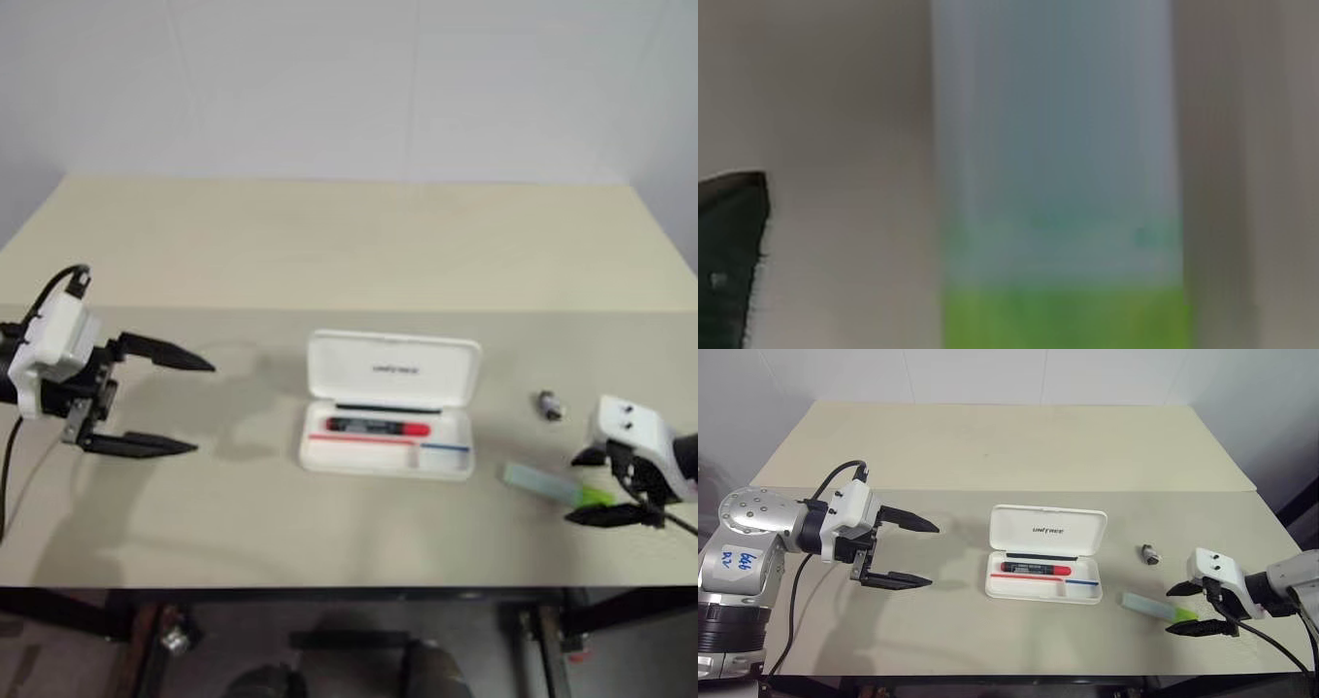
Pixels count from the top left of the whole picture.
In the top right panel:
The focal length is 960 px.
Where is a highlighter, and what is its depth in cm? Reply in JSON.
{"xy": [1057, 115], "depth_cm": 9.2}
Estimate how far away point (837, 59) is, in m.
0.106
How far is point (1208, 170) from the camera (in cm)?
10.4
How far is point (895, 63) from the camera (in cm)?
10.6
